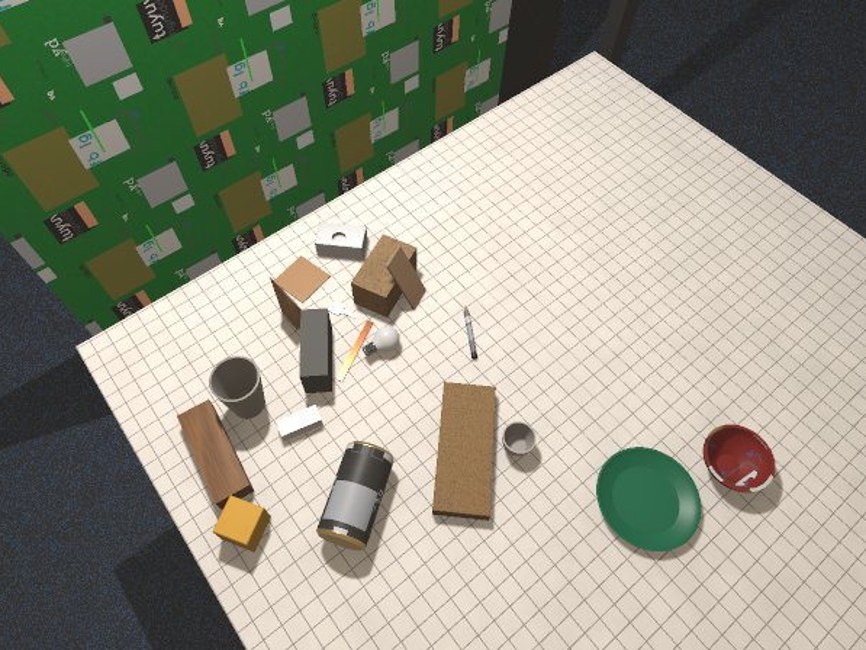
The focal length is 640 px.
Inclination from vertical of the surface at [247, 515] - 90°
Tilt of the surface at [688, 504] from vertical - 64°
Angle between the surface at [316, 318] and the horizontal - 0°
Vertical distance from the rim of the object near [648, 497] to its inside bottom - 1 centimetre
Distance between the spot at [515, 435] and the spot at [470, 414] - 7 centimetres
